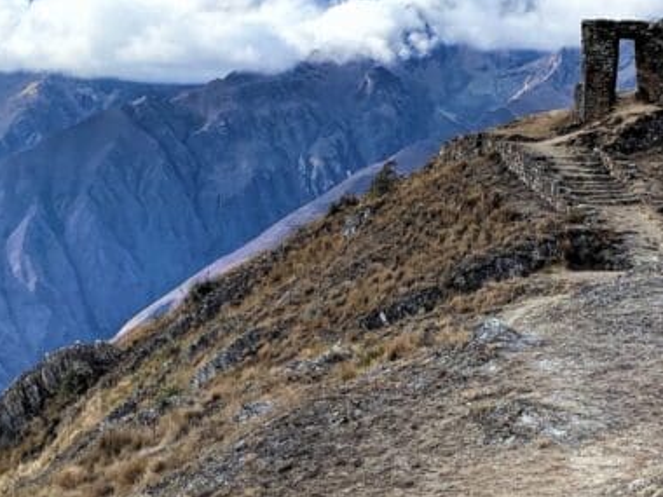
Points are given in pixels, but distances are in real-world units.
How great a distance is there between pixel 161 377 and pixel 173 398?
24.2ft

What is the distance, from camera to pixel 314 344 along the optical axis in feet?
109

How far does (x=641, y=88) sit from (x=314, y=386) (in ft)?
84.0

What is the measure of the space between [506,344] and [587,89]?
24.5m

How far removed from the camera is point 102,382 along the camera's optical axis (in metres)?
44.9

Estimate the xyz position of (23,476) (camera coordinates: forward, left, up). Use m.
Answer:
(32.98, 8.43, -6.25)

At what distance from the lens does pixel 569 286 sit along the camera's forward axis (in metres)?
30.5

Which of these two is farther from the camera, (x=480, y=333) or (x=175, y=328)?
(x=175, y=328)

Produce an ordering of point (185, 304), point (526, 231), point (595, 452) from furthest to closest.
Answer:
1. point (185, 304)
2. point (526, 231)
3. point (595, 452)

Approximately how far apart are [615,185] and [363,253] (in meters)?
9.13

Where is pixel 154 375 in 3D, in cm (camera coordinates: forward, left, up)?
(4146, 617, -444)

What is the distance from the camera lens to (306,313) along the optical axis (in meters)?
36.9

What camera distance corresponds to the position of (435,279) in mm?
33722

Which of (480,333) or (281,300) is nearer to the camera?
(480,333)

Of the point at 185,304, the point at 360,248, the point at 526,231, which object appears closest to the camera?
the point at 526,231

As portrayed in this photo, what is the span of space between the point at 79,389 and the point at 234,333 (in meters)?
8.65

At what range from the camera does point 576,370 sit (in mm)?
24460

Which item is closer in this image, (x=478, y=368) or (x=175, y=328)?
(x=478, y=368)

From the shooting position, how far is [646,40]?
44758mm

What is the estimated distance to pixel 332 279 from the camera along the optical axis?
3966 centimetres

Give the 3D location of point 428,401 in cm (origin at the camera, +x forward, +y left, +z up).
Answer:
(2390, -202, -315)

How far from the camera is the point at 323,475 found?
21.5 meters

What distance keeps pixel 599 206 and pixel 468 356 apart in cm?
1397
